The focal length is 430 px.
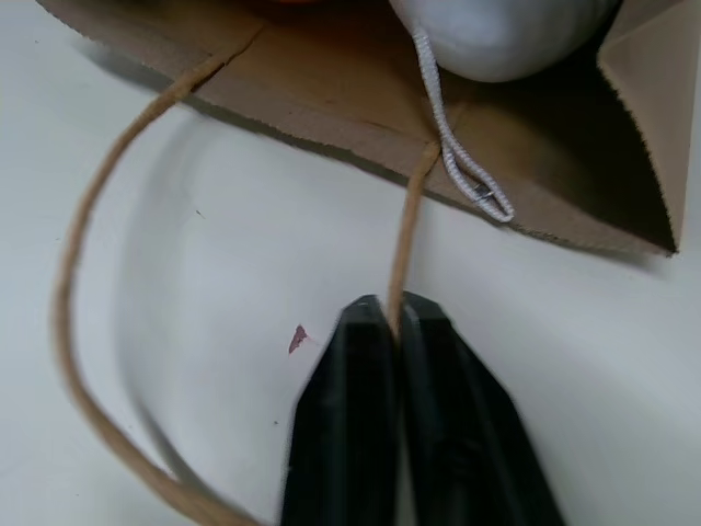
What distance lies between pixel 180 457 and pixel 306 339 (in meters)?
0.038

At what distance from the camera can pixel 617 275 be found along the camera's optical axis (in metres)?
0.116

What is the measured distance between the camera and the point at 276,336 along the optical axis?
10.9 cm

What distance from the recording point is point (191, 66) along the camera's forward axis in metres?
0.139

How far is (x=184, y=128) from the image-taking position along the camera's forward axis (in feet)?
0.458

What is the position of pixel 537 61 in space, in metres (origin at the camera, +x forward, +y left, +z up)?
(0.113, -0.051, 0.053)

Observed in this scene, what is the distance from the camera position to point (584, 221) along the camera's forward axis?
115mm

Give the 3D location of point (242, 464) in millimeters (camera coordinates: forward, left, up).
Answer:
(94, 22, -44)

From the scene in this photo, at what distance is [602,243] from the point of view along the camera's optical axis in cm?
11.4

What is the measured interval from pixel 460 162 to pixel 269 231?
0.058 meters

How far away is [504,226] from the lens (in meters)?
0.122

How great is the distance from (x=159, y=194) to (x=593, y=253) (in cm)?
12.6

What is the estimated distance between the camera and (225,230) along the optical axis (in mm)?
124

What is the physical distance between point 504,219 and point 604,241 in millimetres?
26

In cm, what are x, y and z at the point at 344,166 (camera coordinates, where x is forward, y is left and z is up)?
(13.2, 0.0, 3.0)

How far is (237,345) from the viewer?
0.108m

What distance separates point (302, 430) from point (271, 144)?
9.7cm

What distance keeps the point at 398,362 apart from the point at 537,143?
3.25 inches
